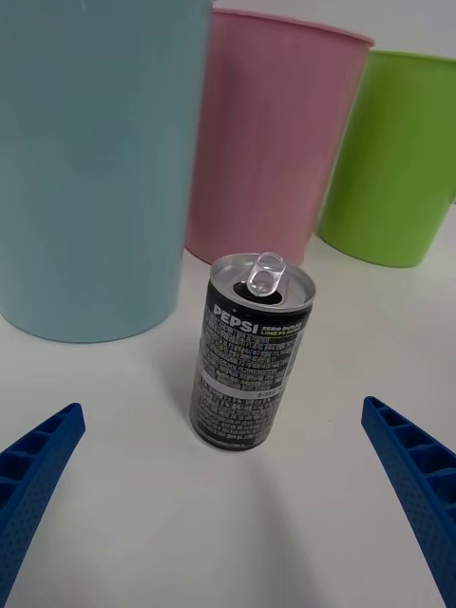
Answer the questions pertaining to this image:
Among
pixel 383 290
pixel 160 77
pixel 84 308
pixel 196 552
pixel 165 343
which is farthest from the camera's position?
pixel 383 290

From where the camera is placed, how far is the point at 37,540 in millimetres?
164

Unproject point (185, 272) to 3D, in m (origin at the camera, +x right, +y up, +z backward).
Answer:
(-0.043, 0.035, -0.392)

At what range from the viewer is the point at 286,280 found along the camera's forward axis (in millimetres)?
188

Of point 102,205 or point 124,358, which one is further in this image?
point 124,358

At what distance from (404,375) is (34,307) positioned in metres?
0.285

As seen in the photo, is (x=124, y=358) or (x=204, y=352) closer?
(x=204, y=352)

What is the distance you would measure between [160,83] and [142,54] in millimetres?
16

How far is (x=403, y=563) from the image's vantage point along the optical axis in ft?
0.579

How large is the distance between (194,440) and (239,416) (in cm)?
3.9

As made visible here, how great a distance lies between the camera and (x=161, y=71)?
197 mm

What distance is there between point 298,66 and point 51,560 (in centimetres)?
35.4

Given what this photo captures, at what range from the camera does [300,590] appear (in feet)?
0.530

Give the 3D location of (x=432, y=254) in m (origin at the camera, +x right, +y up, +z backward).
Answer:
(0.303, 0.076, -0.545)

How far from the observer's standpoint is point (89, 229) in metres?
0.226

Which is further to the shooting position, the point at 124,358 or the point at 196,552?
the point at 124,358

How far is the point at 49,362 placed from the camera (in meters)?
0.258

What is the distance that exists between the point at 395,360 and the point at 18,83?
321 millimetres

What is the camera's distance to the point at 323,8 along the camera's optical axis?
42.4 cm

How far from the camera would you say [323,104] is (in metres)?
0.318

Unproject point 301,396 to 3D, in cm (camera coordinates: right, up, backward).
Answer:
(5.3, -6.4, -26.4)

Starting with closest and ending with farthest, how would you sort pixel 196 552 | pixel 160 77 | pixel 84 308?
pixel 196 552
pixel 160 77
pixel 84 308

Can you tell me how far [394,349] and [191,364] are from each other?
0.602ft
